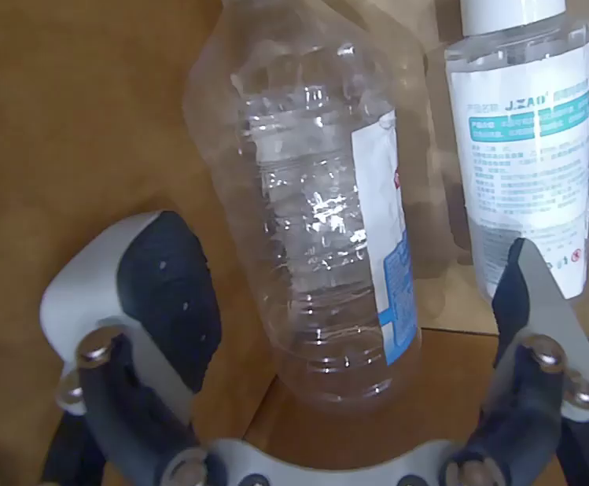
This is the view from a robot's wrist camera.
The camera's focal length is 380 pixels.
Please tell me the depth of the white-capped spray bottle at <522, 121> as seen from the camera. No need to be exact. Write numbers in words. ten centimetres
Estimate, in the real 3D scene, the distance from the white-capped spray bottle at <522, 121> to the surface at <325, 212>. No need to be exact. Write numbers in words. seven centimetres
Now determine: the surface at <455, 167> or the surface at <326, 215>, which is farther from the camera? the surface at <455, 167>
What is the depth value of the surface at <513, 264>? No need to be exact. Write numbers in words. eleven centimetres
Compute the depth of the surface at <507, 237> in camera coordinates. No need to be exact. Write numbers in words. thirteen centimetres
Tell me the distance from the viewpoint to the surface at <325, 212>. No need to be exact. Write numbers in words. twelve centimetres
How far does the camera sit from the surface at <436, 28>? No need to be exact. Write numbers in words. thirteen centimetres
